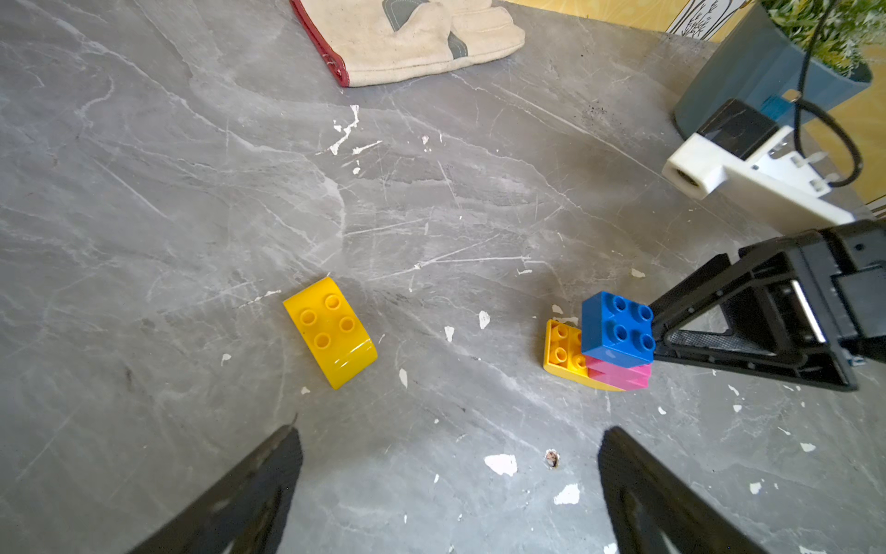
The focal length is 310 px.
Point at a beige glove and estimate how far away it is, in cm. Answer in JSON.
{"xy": [380, 41], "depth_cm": 32.0}
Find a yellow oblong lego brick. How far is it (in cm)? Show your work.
Pixel: (318, 308)
Edge pixels: (306, 288), (357, 373)
Size in the image = sqrt((357 - 306)^2 + (373 - 288)^2) = 99 px
Actual size: about 5.9 cm
Distance from the camera = focal length * actual size / size in the image = 310 * 5.9 / 99 = 18.5 cm
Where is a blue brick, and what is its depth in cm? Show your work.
Pixel: (616, 320)
Edge pixels: (608, 361), (627, 300)
Size in the image = sqrt((627 - 608)^2 + (361 - 300)^2) = 64 px
Actual size: about 3.8 cm
Distance from the camera = focal length * actual size / size in the image = 310 * 3.8 / 64 = 18.4 cm
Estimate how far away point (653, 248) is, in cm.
31.4
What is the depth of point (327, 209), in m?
0.241
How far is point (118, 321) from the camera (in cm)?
17.9
